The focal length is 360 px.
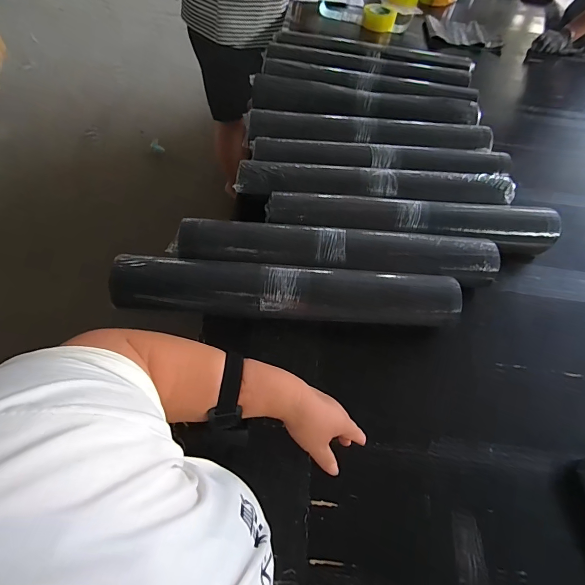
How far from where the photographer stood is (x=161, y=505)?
0.563 ft

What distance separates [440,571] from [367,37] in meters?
1.630

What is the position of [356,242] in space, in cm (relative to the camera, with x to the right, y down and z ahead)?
(11.6, -9.0, 65.4)

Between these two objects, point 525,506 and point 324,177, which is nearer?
point 525,506

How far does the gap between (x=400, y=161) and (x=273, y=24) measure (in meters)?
1.008

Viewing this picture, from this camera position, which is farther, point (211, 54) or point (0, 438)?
point (211, 54)

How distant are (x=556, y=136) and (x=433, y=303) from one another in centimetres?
87.9

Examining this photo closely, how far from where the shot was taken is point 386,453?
54.5 centimetres

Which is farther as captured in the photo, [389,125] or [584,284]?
[389,125]

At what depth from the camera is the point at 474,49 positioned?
1.330 metres

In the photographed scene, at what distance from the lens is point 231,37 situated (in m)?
1.377

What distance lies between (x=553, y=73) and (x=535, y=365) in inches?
56.04

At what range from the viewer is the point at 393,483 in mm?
526

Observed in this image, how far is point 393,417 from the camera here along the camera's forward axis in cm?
57.5

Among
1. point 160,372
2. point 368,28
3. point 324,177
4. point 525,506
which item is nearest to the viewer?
point 160,372

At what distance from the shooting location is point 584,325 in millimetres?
689

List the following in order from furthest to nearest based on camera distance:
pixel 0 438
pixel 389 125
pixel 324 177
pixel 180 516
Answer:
1. pixel 389 125
2. pixel 324 177
3. pixel 180 516
4. pixel 0 438

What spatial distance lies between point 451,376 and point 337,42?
1008 mm

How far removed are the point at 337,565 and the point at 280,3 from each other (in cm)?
174.3

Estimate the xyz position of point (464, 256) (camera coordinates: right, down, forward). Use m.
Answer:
(0.316, -0.066, 0.670)

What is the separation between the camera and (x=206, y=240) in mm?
626

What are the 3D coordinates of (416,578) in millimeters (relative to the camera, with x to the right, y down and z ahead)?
(161, 371, 470)

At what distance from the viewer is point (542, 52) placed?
1.340m
